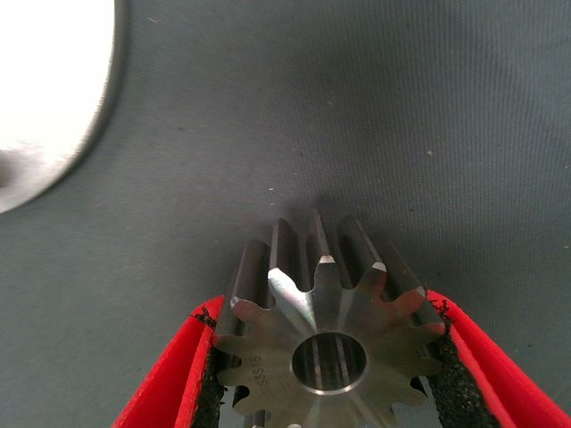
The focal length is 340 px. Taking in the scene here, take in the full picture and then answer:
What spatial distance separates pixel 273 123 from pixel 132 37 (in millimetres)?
42

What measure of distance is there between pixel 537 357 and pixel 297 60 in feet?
0.527

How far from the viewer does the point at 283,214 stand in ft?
0.369

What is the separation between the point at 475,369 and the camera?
0.214 ft

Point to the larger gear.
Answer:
(328, 332)

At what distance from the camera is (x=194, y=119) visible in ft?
0.319

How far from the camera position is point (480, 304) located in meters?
0.135

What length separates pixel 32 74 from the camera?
0.271ft

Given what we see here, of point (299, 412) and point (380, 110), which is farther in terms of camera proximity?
point (380, 110)

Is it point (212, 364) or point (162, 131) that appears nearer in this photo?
point (212, 364)

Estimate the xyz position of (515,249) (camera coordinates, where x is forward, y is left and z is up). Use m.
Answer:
(0.123, -0.082, -0.015)

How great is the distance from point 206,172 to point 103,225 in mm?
40

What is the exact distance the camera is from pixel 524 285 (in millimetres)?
131

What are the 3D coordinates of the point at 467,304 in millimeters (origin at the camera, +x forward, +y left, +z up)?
(134, -70, -38)

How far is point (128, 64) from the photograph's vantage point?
0.293ft

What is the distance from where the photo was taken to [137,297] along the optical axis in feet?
0.415

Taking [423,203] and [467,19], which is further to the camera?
[423,203]

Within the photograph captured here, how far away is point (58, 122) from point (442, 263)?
129 millimetres
